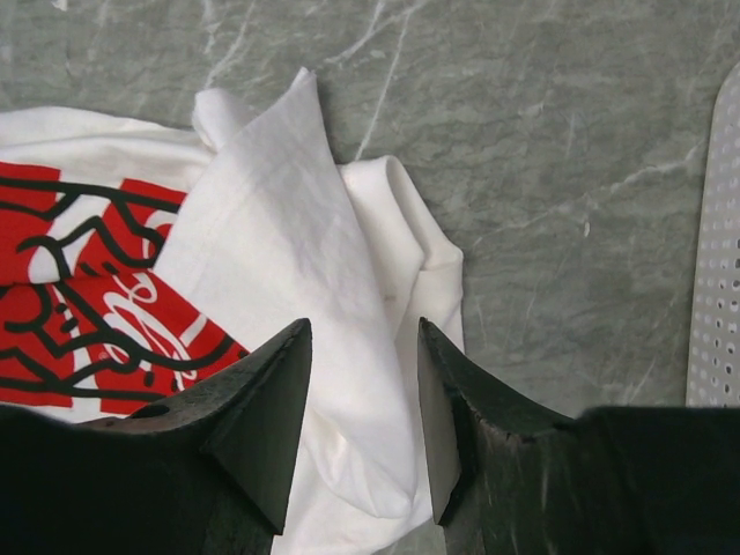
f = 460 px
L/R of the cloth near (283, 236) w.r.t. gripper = left
